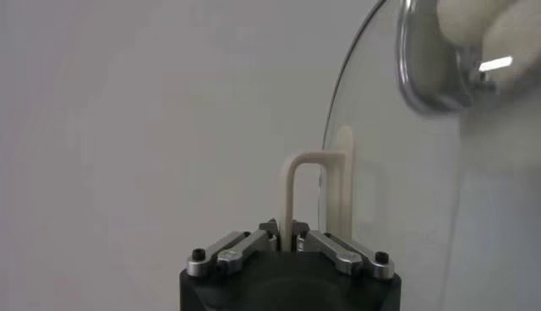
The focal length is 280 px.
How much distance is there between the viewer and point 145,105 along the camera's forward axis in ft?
1.69

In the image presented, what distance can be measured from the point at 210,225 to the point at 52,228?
0.971ft

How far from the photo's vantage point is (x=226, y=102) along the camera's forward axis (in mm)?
508

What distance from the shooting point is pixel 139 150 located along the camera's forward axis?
510 mm

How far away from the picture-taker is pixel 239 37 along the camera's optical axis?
0.52 metres

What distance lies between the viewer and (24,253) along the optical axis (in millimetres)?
509

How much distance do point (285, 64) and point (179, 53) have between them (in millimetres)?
198

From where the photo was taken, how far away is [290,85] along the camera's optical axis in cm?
50.9

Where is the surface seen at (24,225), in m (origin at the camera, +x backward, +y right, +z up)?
(-0.510, -0.459, -0.127)

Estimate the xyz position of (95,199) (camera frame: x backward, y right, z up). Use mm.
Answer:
(-508, -324, -80)

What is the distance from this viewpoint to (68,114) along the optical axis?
0.51m

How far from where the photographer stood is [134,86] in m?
0.52

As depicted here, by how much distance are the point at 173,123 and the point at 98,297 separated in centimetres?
34.7

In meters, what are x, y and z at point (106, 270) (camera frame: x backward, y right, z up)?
(-0.498, -0.298, -0.205)

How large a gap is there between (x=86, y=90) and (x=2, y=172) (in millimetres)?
219

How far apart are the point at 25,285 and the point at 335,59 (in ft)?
2.31

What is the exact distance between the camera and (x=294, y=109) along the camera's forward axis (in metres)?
0.51

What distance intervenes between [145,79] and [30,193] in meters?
0.30
